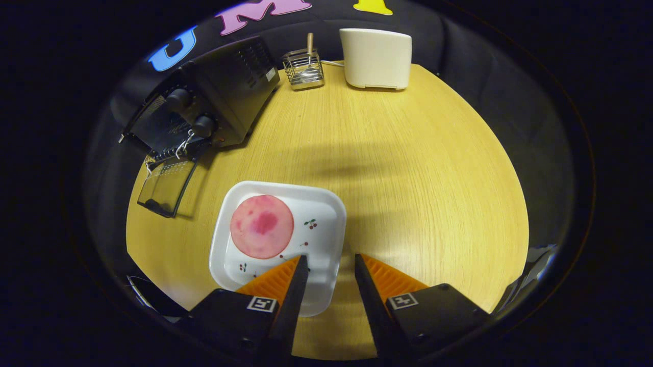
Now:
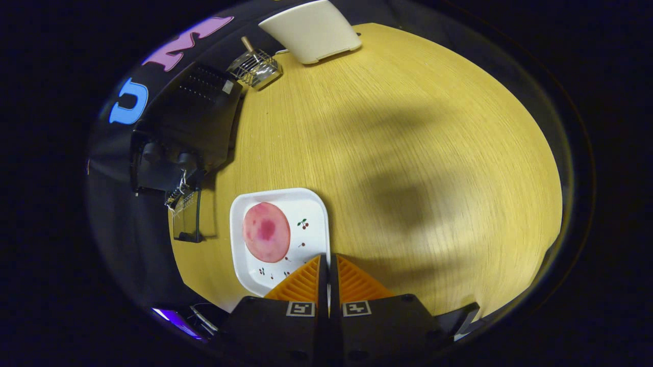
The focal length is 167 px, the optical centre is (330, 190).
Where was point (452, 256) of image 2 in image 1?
[437, 278]
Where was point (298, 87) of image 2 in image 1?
[338, 104]
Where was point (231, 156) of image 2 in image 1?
[245, 142]
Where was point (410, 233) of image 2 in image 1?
[409, 257]
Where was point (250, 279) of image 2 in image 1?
[223, 273]
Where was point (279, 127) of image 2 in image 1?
[311, 133]
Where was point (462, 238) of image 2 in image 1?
[446, 266]
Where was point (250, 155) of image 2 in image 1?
[269, 148]
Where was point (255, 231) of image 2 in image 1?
[249, 222]
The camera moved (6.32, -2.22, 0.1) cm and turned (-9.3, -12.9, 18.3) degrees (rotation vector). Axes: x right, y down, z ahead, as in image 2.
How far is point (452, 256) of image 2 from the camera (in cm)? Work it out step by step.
Same point in image 1: (437, 278)
Lens distortion: too large to triangulate
Depth ~ 11.3 cm
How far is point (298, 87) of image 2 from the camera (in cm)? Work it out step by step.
Same point in image 1: (338, 104)
Lens distortion: too large to triangulate
Depth ~ 23.0 cm
